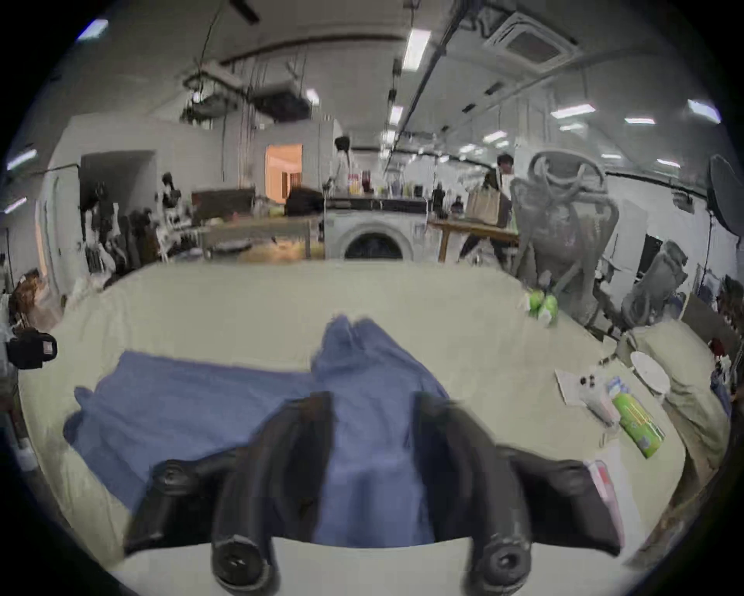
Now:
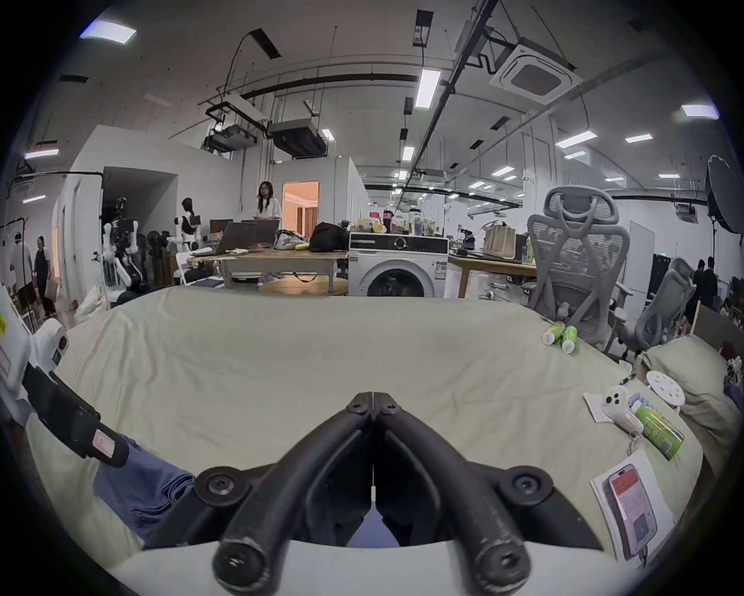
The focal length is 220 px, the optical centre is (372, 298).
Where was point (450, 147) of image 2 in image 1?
[441, 110]
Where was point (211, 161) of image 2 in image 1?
[190, 132]
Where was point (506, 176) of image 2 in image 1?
[498, 141]
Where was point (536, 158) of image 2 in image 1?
[530, 126]
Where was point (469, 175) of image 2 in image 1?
[460, 139]
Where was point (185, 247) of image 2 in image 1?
[167, 223]
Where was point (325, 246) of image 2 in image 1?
[300, 210]
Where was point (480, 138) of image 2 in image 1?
[472, 102]
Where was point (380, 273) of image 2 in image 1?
[357, 236]
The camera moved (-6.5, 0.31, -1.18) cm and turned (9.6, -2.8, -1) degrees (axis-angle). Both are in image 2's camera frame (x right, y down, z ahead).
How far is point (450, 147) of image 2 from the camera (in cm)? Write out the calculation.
Same point in image 1: (441, 110)
Lens distortion: too large to triangulate
Depth: about 660.8 cm
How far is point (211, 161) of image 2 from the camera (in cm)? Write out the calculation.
Same point in image 1: (190, 132)
Lens distortion: too large to triangulate
Depth: about 378.5 cm
